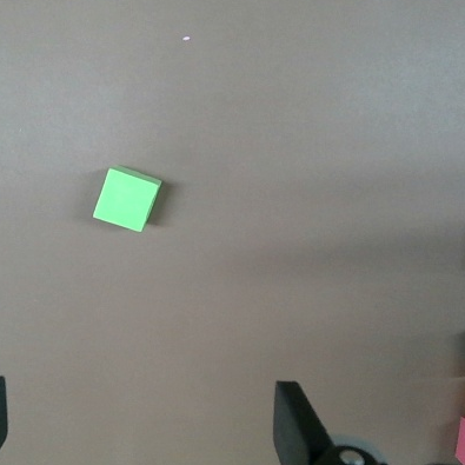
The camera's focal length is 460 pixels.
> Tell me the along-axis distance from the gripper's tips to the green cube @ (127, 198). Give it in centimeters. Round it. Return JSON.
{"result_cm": 37}
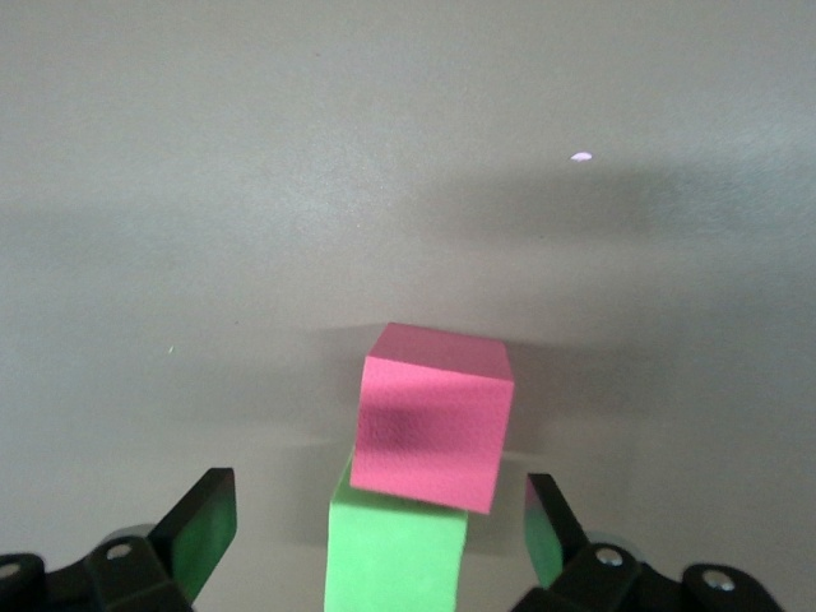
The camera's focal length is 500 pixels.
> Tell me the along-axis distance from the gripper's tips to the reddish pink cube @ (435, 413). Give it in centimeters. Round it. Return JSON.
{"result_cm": 4}
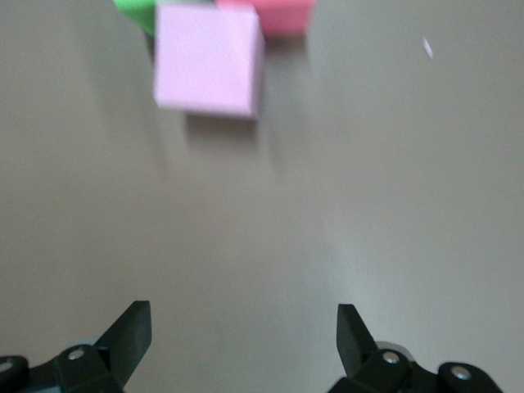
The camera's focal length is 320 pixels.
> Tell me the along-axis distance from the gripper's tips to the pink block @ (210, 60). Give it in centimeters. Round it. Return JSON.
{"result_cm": 4}
